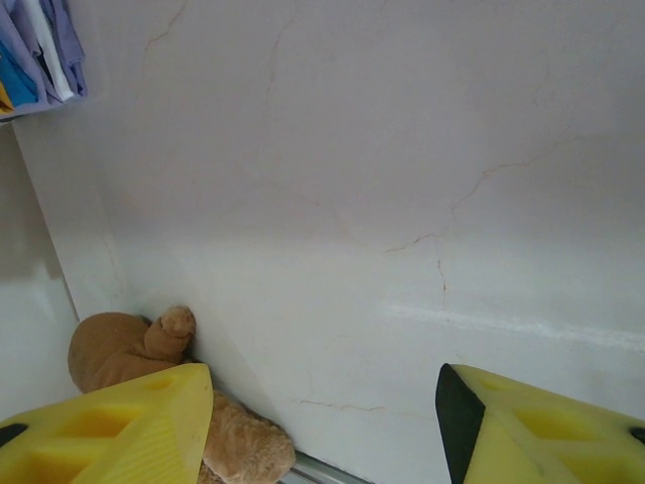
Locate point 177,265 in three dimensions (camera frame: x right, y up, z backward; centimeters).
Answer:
(-15.7, -2.6, -43.6)

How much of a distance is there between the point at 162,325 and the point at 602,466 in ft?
1.425

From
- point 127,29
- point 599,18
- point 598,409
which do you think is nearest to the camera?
point 598,409

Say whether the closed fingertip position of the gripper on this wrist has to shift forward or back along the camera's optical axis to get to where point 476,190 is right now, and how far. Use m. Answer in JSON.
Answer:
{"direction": "forward", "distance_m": 0.128}

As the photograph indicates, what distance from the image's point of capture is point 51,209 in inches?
24.14

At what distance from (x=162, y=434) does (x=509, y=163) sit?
0.666 feet

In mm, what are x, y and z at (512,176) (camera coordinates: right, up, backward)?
(102, 34, -209)

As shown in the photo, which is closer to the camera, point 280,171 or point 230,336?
point 280,171

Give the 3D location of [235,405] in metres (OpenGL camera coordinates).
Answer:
(-0.092, -0.176, -0.425)

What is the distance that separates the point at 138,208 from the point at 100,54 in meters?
0.163

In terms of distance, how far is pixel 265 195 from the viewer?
322 mm

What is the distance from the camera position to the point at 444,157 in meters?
0.227

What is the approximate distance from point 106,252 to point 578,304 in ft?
1.780

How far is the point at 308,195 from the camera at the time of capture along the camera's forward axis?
295 millimetres

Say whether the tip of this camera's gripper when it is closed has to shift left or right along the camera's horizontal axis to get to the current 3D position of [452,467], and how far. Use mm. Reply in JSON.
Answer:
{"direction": "right", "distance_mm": 27}

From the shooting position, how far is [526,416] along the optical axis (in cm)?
7.0

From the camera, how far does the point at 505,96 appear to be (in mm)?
200

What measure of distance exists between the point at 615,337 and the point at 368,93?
19.1 cm

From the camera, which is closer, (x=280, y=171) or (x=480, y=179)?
(x=480, y=179)

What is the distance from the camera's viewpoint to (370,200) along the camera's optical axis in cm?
26.5

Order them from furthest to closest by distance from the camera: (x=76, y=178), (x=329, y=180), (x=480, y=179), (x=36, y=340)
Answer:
(x=36, y=340) → (x=76, y=178) → (x=329, y=180) → (x=480, y=179)

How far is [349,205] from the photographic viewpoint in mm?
276

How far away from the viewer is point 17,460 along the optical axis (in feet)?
0.183

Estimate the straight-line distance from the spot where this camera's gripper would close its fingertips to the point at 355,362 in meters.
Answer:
0.234

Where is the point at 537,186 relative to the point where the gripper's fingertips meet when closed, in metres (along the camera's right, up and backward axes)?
(0.111, 0.063, -0.109)

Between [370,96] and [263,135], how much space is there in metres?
0.096

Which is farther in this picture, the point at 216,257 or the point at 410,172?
the point at 216,257
